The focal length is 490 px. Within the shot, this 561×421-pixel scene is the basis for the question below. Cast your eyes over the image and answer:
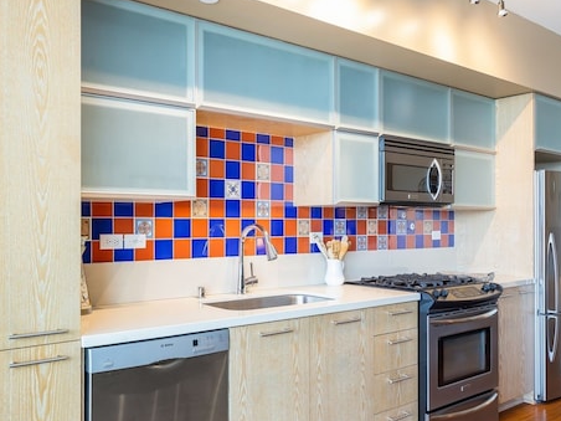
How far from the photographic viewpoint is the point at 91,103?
199 cm

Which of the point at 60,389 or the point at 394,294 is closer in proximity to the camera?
the point at 60,389

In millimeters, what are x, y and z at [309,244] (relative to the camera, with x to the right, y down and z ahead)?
(186, 220, 3247)

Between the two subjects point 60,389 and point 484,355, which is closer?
point 60,389

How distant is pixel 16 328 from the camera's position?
157 cm

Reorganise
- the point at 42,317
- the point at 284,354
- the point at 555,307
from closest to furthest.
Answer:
1. the point at 42,317
2. the point at 284,354
3. the point at 555,307

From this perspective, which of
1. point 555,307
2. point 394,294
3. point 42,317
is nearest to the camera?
point 42,317

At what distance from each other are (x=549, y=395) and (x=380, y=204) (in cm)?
205

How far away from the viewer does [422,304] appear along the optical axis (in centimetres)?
289

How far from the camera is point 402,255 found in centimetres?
387

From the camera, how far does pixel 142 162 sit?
2123 mm

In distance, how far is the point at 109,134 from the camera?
2.03m

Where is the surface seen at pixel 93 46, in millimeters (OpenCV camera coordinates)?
(-773, -678, 1997)

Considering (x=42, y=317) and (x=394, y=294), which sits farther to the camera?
(x=394, y=294)

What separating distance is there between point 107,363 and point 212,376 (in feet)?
1.51

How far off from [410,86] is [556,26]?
1.42 meters

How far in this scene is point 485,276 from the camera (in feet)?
12.5

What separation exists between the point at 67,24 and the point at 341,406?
82.6 inches

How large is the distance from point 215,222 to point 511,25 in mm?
2530

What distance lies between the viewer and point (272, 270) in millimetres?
3033

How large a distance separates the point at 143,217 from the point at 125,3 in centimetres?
102

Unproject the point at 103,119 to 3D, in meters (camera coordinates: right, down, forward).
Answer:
(-0.74, -0.38, 2.02)

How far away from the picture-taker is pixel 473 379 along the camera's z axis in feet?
10.3
